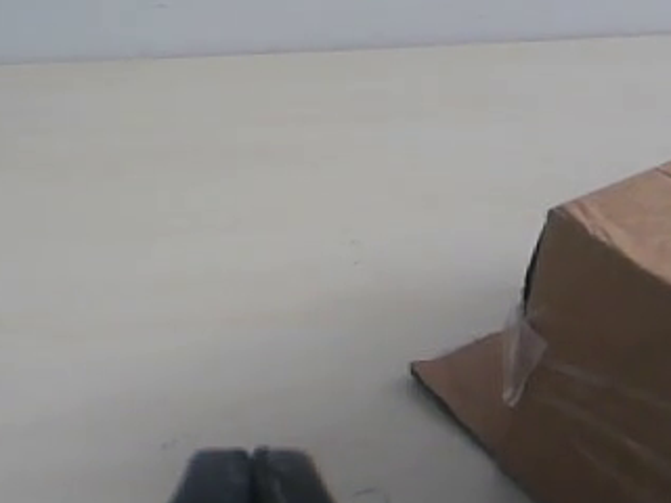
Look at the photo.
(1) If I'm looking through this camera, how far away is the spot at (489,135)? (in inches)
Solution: 23.0 in
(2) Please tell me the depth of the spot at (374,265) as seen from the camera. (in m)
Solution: 0.475 m
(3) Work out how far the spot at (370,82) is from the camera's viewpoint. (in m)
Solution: 0.639 m
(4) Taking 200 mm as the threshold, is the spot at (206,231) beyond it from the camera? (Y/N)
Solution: Y
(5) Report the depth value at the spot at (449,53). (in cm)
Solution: 68.0 cm
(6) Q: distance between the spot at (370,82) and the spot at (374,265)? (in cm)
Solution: 19.7 cm
